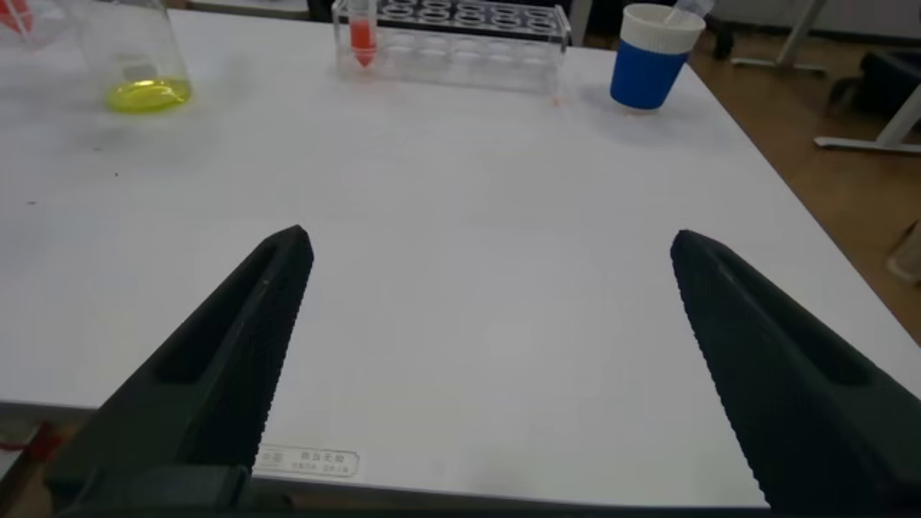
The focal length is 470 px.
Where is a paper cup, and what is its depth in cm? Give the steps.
Location: (656, 43)
Opposite edges: (618, 51), (684, 63)
Apparent size = √((684 - 618)² + (63 - 51)²) = 67 px
True size ≈ 6.5 cm
Depth = focal length × true size / apparent size = 470 × 6.5 / 67 = 45.6 cm
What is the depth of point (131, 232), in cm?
31.4
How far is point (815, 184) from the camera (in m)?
1.79
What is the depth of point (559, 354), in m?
0.27
